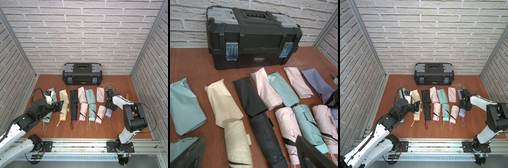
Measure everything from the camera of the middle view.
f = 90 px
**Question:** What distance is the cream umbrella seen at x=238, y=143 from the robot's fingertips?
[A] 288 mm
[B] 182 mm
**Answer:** [B] 182 mm

